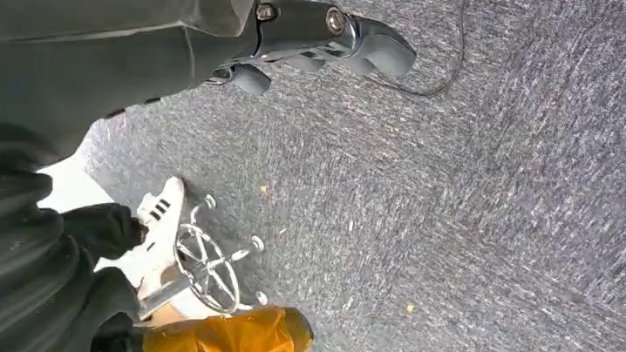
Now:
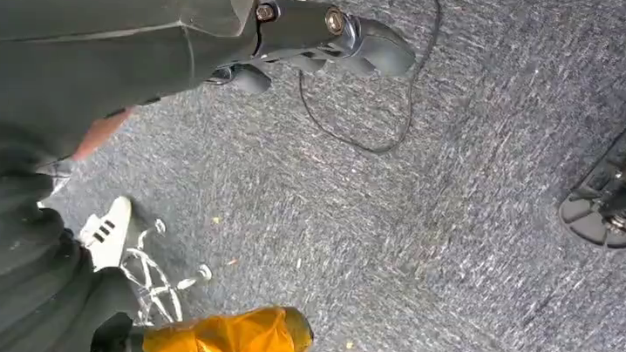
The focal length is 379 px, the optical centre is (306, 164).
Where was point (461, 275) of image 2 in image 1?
[533, 223]
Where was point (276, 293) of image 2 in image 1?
[330, 258]
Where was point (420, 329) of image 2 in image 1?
[488, 287]
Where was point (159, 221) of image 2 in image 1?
[209, 196]
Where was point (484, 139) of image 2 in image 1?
[554, 63]
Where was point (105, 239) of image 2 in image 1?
[161, 216]
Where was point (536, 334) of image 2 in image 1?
out of view
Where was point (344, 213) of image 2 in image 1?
[396, 168]
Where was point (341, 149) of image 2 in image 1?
[387, 97]
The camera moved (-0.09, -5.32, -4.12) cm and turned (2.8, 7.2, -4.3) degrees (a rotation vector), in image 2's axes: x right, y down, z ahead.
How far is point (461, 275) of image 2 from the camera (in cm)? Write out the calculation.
Match in image 1: (533, 223)
Lens distortion: small
Without the rotation = (533, 223) rotated by (-2.8, -7.2, 4.3) degrees = (469, 252)
Shift in y = 252 - 275 = -23 px
Pixels from centre = 252 - 164 = 88 px
Depth = (focal length * move down - pixels from centre * move ahead) / shift = (379 * (-5.32) - 88 * (-4.12)) / (-23) = (-2016.28 - (-362.56)) / (-23) = -1653.72 / (-23) = 71.9 cm
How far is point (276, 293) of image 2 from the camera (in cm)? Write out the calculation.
Match in image 1: (330, 258)
Lens distortion: small
Without the rotation = (330, 258) rotated by (-2.8, -7.2, 4.3) degrees = (274, 278)
Shift in y = 278 - 293 = -15 px
Pixels from centre = 278 - 164 = 114 px
Depth = (focal length * move down - pixels from centre * move ahead) / shift = (379 * (-5.32) - 114 * (-4.12)) / (-15) = (-2016.28 - (-469.68)) / (-15) = -1546.6 / (-15) = 103.1 cm
